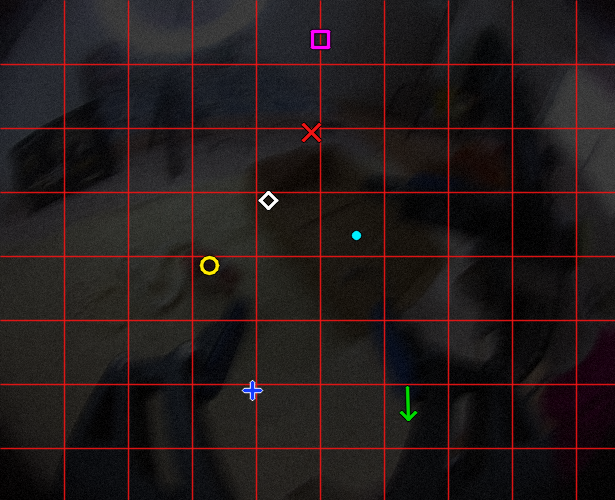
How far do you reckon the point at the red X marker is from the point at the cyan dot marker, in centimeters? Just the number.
32.6
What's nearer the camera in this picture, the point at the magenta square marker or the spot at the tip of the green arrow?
spot at the tip of the green arrow
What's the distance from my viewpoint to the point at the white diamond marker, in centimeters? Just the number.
26.1
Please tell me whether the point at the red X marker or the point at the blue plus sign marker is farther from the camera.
point at the red X marker
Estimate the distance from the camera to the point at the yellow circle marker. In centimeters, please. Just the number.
21.1
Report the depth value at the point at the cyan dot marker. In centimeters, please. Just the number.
34.1
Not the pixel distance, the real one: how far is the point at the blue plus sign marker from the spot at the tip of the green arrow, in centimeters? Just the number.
17.9
